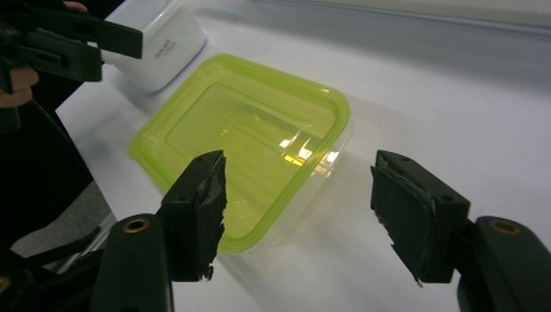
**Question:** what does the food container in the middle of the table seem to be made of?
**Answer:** it looks like it's made of plastic.

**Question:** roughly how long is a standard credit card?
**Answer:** about 8.5 centimetres

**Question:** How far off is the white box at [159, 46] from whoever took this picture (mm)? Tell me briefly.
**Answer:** From where the picture was taken, the white box at [159, 46] is about 312 millimetres away.

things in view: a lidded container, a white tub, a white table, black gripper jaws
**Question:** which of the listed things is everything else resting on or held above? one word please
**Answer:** table

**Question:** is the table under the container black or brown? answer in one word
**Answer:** white

